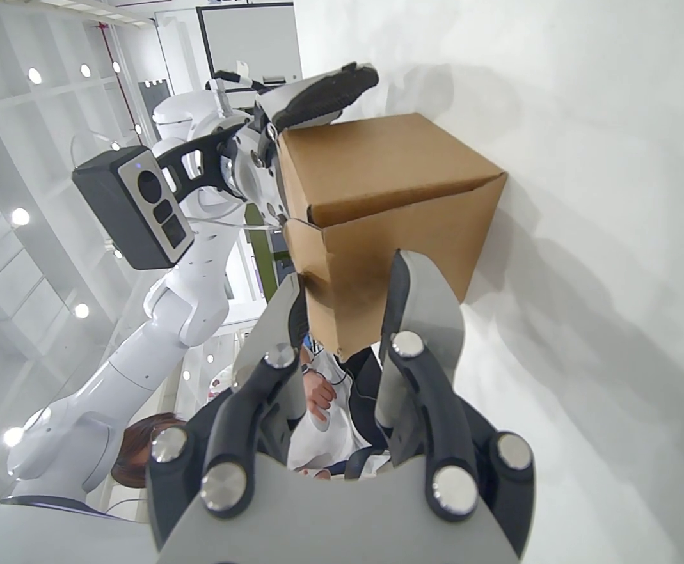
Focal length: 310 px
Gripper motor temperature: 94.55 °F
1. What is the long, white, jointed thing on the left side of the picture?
It is a robot arm.
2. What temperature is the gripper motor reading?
94.55 °F
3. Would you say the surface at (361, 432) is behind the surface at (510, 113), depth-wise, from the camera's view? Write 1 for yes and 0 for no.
1
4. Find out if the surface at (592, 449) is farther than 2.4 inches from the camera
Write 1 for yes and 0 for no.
1
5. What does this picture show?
A gripper in the foreground and a white robot arm are at a brown cardboard box against a white surface, with a person partly visible behind.
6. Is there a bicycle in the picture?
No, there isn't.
